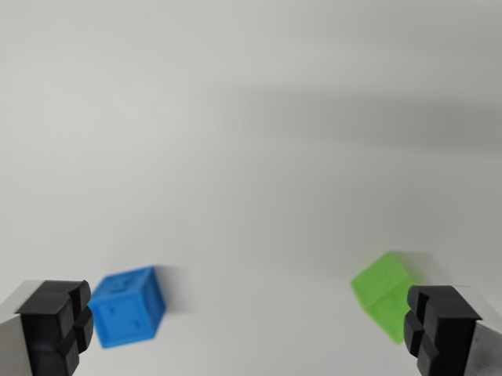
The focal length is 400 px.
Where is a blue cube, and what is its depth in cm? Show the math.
Position in the image: (128, 305)
Opposite edges: (120, 273), (135, 341)
Size in the image = sqrt((135 - 120)^2 + (341 - 273)^2) = 70 px
True size: about 6.9 cm
Depth = focal length * true size / size in the image = 400 * 6.9 / 70 = 39.4 cm
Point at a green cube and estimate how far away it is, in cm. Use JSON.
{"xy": [380, 287], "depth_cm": 36.8}
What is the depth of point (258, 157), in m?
0.392
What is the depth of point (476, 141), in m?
0.386
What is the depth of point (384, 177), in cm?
39.5
